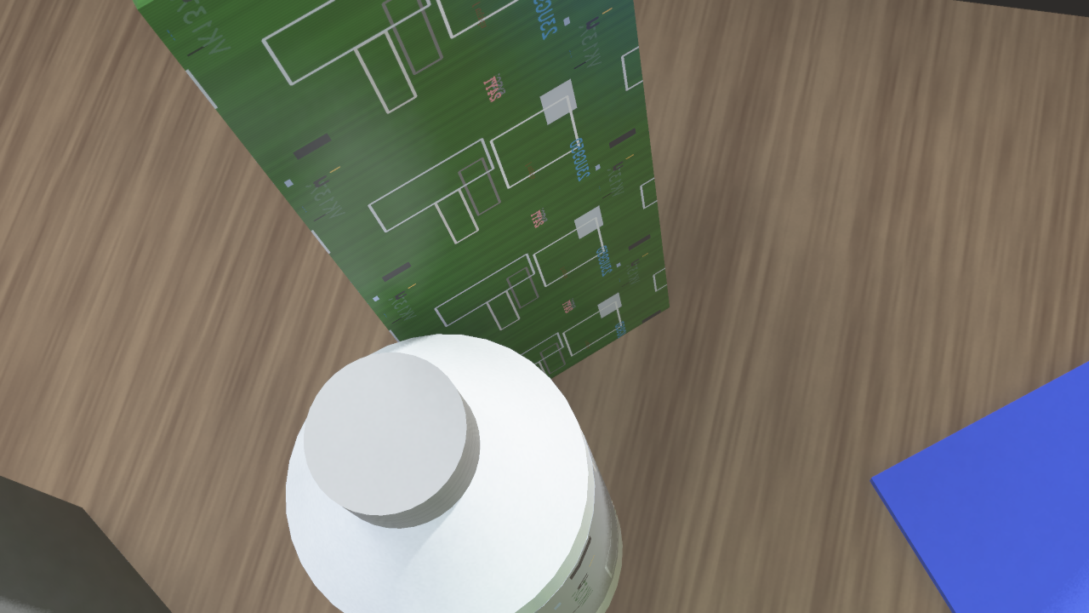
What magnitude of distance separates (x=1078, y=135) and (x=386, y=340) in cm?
21.6

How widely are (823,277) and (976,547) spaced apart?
8.7 cm

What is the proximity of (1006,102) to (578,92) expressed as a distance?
7.57 inches

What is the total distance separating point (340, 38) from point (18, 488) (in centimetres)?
20.1

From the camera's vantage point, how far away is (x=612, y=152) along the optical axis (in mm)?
254

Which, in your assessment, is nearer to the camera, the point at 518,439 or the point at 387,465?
the point at 387,465

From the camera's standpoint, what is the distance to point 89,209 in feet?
1.297

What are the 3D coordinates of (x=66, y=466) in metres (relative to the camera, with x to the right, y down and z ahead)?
(-0.145, 0.049, 0.364)

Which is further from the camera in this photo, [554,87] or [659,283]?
[659,283]

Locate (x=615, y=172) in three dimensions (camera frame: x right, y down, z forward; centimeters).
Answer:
(1.6, -2.9, 26.3)

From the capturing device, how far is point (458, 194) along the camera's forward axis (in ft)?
0.770

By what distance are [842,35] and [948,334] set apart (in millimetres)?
103

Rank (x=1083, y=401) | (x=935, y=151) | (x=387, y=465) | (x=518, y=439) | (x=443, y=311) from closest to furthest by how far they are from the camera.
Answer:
(x=387, y=465) < (x=518, y=439) < (x=443, y=311) < (x=1083, y=401) < (x=935, y=151)

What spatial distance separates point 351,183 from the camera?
0.212m

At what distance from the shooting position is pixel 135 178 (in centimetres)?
39.7

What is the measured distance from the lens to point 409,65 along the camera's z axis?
193 mm

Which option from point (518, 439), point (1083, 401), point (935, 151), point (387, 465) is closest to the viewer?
point (387, 465)

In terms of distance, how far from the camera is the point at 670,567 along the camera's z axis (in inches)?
12.94

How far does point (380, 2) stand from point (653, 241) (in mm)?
143

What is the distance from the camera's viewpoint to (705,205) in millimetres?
365

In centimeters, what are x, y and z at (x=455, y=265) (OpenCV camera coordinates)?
(-1.9, -0.9, 25.9)

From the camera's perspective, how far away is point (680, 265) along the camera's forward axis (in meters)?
0.359

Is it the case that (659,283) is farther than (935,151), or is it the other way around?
(935,151)
